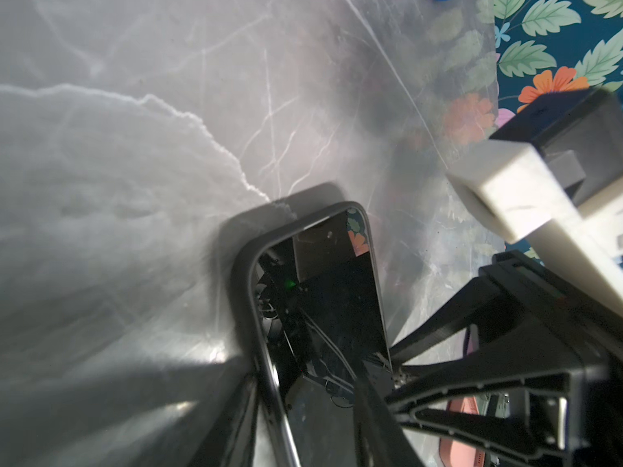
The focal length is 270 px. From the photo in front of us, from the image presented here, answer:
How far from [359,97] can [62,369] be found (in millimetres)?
157

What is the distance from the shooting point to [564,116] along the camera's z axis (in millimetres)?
91

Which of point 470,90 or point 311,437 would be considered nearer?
point 311,437

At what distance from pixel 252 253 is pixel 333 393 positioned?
7.0cm

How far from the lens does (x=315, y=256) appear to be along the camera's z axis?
11.2 centimetres

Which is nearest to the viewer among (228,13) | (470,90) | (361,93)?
(228,13)

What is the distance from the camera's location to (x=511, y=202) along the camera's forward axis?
9.4cm

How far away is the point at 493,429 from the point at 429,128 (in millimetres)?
198

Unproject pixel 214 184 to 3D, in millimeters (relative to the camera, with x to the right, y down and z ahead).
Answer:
(-32, -15, 88)

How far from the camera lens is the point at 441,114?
25.0 centimetres

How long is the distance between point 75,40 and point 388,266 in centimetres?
16.7

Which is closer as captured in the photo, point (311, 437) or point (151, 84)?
point (151, 84)

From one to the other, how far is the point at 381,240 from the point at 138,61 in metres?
0.140

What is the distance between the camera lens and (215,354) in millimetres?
89

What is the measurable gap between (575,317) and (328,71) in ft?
0.481

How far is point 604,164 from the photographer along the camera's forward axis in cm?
9.3

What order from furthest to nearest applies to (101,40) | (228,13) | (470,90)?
(470,90), (228,13), (101,40)

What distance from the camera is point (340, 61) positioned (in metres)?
0.137

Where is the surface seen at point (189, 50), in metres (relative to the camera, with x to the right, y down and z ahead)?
(-0.037, -0.052, 0.082)

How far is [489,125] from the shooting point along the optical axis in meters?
0.421

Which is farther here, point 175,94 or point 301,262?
point 301,262

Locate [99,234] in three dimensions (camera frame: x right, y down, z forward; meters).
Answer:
(-0.052, 0.000, 0.066)

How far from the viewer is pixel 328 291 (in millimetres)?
117
